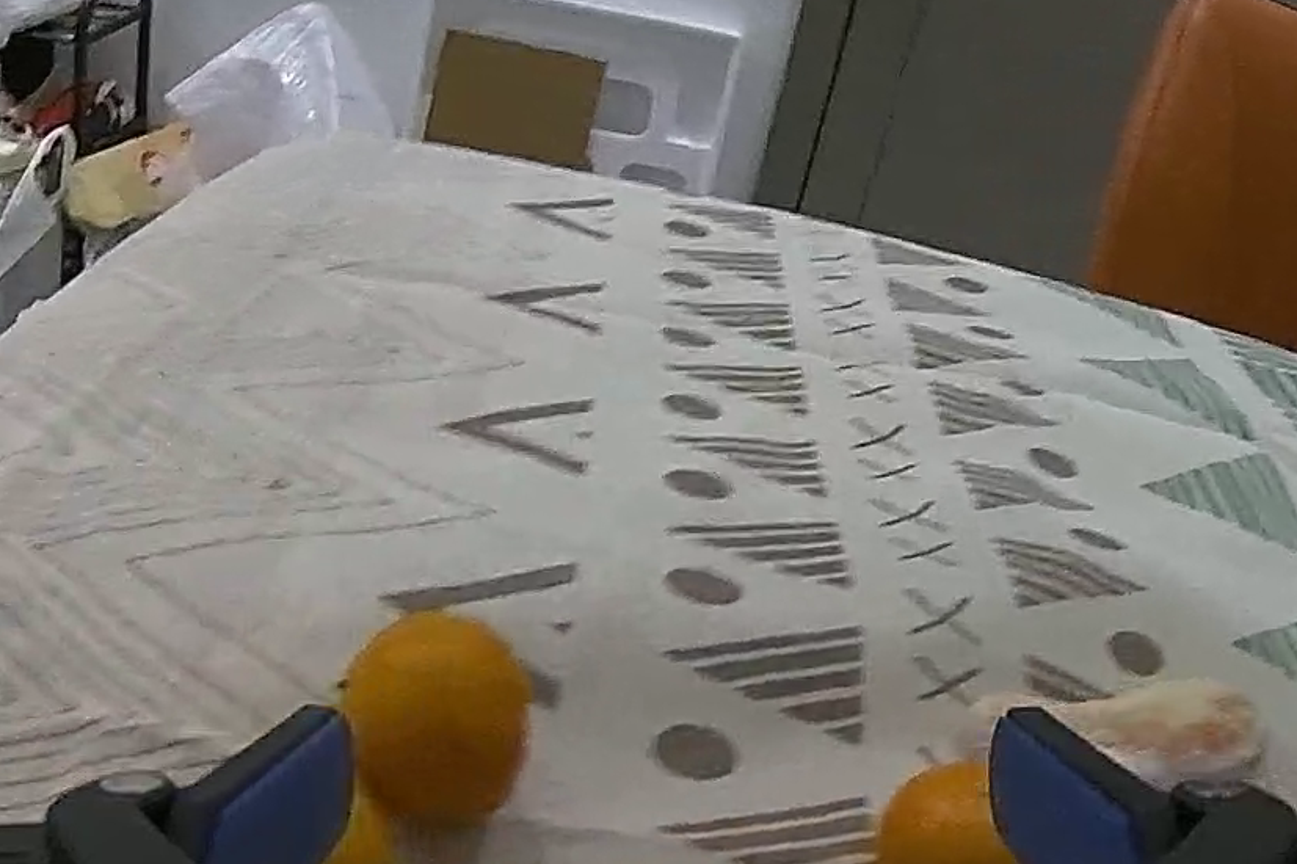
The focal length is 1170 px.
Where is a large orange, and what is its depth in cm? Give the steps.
Location: (439, 690)
Edge pixels: (424, 820), (443, 611)
Size in pixels = sqrt((443 - 424)^2 + (820 - 611)^2) = 210 px
Real size ≈ 4.0 cm
Distance from the camera = focal length * real size / size in pixels = 1170 * 4.0 / 210 = 22.3 cm
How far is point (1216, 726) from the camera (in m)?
0.264
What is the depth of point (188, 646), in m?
0.239
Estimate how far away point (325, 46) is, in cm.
151.0
